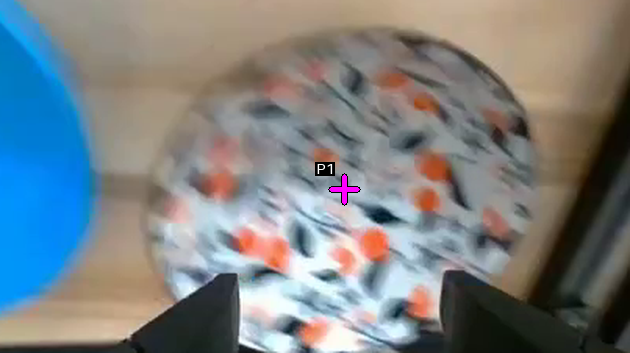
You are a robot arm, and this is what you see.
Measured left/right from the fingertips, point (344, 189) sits 0.007 m right.
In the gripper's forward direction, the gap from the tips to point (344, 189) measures 0.081 m.
